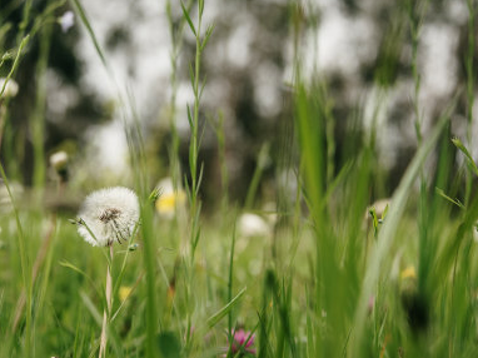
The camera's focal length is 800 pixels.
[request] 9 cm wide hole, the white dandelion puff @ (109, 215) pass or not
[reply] Yes.
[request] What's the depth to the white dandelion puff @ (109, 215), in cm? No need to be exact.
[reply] 52
